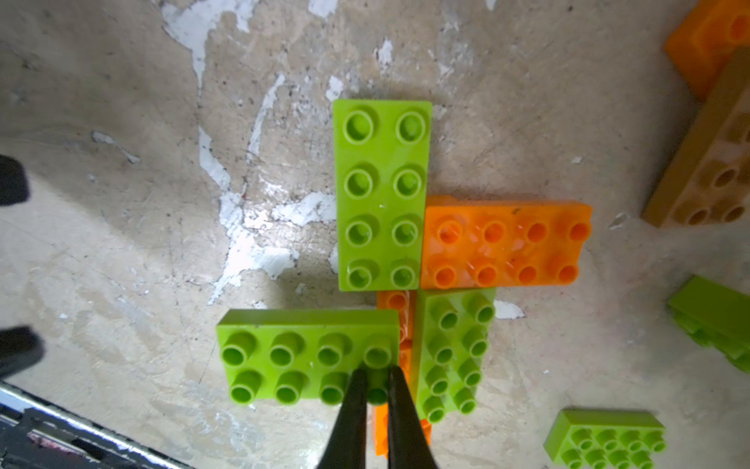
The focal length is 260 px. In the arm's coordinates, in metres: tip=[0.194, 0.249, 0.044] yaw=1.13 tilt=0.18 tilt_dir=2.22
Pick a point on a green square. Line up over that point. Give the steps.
Green square: pixel (454, 315)
Where the gripper would land: (368, 319)
Error right in the picture: about 0.031 m
Error up in the picture: about 0.018 m
Picture right, in the arm's axes = (cos(yaw), sin(yaw)) = (cos(1.13), sin(1.13)) = (0.427, 0.904)
Picture up, in the arm's axes = (-sin(yaw), cos(yaw)) = (-0.904, 0.427)
Move = error right * picture right + error up * picture up = 0.031 * (0.427, 0.904) + 0.018 * (-0.904, 0.427) = (-0.003, 0.036) m
Goal = tip + move = (0.194, 0.249) + (-0.003, 0.036) = (0.191, 0.285) m
Length of the move = sqrt((-0.003)^2 + 0.036^2) = 0.036 m
Lined up before the move (within 0.02 m)? 0.036 >= 0.02, so no
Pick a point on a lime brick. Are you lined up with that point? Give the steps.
Lime brick: pixel (597, 438)
Where the gripper would land: (368, 319)
Error right in the picture: about 0.135 m
Error up in the picture: about -0.077 m
Picture right, in the arm's axes = (cos(yaw), sin(yaw)) = (cos(1.13), sin(1.13)) = (0.427, 0.904)
Picture up, in the arm's axes = (-sin(yaw), cos(yaw)) = (-0.904, 0.427)
Move = error right * picture right + error up * picture up = 0.135 * (0.427, 0.904) + (-0.077) * (-0.904, 0.427) = (0.127, 0.089) m
Goal = tip + move = (0.194, 0.249) + (0.127, 0.089) = (0.321, 0.338) m
Length of the move = sqrt(0.127^2 + 0.089^2) = 0.155 m
Lined up (within 0.02 m)? 0.155 >= 0.02, so no
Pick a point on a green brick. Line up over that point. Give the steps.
Green brick: pixel (381, 131)
Where the gripper would land: (368, 319)
Error right in the picture: about 0.003 m
Error up in the picture: about 0.081 m
Picture right, in the arm's axes = (cos(yaw), sin(yaw)) = (cos(1.13), sin(1.13)) = (0.427, 0.904)
Picture up, in the arm's axes = (-sin(yaw), cos(yaw)) = (-0.904, 0.427)
Move = error right * picture right + error up * picture up = 0.003 * (0.427, 0.904) + 0.081 * (-0.904, 0.427) = (-0.072, 0.037) m
Goal = tip + move = (0.194, 0.249) + (-0.072, 0.037) = (0.122, 0.286) m
Length of the move = sqrt((-0.072)^2 + 0.037^2) = 0.081 m
Lined up before the move (within 0.02 m)? 0.081 >= 0.02, so no
